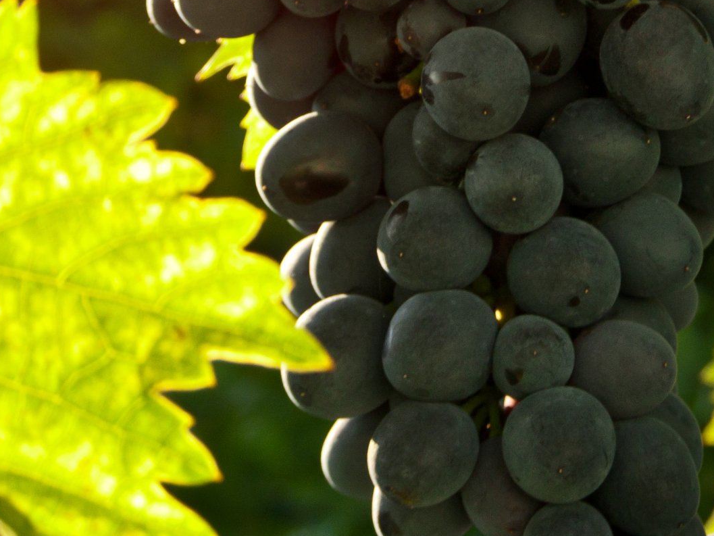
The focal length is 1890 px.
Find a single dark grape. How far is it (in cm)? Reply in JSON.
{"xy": [347, 356], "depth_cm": 27.0}
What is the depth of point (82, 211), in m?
0.264
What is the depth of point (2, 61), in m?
0.269
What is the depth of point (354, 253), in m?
0.282
